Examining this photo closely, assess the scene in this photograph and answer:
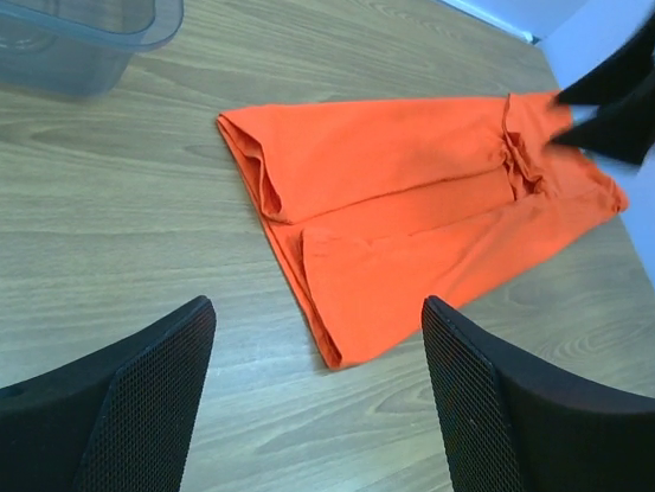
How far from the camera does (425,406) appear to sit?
367 mm

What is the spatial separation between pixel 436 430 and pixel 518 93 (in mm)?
554

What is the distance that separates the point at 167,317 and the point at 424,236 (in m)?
0.345

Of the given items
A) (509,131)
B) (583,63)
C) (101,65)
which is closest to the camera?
(101,65)

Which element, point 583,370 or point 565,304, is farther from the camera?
point 565,304

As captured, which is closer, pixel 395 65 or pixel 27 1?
pixel 27 1

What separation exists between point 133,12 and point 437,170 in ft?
1.037

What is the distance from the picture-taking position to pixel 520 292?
49.8 centimetres

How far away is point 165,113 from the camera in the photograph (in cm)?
34.5

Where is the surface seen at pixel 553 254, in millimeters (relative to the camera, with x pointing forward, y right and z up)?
(568, 281, -10)

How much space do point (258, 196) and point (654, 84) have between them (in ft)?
0.953

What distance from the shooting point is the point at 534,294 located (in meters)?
0.512

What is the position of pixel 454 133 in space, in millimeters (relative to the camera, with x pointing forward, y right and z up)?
(544, 149, 133)

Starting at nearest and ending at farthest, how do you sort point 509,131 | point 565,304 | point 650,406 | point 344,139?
point 650,406, point 344,139, point 565,304, point 509,131

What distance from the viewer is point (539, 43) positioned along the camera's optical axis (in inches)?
33.77

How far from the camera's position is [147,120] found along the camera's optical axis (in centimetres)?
33.4

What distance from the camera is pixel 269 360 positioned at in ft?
1.020

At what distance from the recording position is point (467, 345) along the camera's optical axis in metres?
0.102

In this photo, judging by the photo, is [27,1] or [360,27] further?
[360,27]

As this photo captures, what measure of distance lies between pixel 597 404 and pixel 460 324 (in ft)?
0.168

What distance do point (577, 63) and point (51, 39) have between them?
2.785ft

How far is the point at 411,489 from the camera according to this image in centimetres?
32.9

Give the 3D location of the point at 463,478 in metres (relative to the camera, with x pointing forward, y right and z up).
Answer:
(0.105, 0.031, -0.053)
